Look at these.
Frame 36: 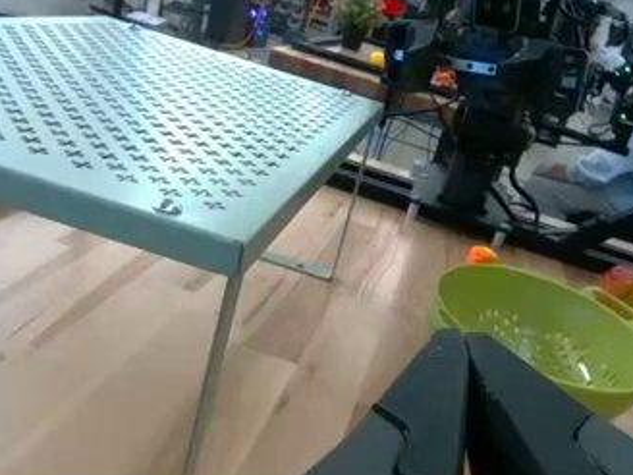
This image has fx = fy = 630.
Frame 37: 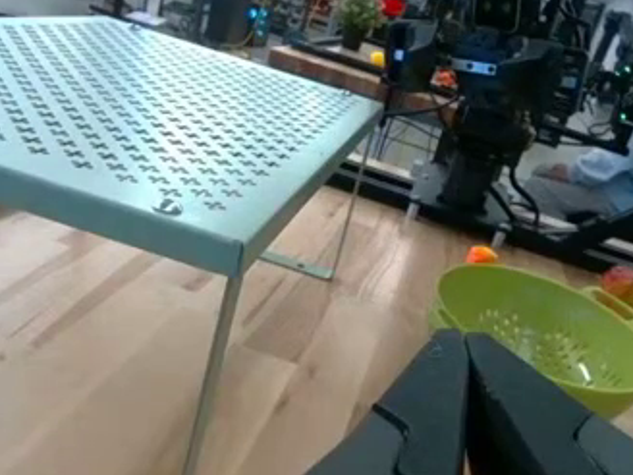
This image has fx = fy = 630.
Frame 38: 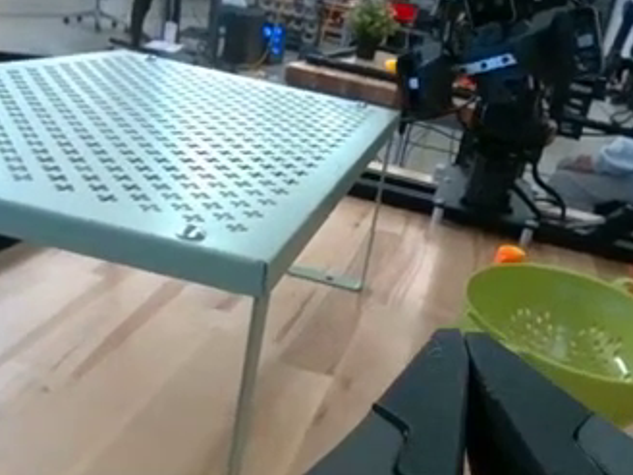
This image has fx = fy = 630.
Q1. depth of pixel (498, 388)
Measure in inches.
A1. 3.1 inches

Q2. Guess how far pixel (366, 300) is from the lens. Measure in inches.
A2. 20.3 inches

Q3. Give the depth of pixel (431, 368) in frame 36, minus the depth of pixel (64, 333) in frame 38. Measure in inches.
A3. -13.0 inches

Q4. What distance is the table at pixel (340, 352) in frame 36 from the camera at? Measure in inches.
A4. 17.1 inches

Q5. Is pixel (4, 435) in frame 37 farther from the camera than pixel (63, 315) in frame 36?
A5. no

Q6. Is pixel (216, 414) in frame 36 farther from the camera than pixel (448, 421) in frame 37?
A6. yes

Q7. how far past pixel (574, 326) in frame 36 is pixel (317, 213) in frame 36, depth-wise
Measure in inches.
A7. 9.4 inches

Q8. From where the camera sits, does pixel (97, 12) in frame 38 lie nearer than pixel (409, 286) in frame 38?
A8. no

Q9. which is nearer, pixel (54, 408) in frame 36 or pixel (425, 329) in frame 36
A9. pixel (54, 408) in frame 36

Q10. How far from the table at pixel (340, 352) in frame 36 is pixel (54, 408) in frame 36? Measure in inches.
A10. 7.1 inches

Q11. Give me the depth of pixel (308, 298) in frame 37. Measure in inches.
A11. 19.4 inches

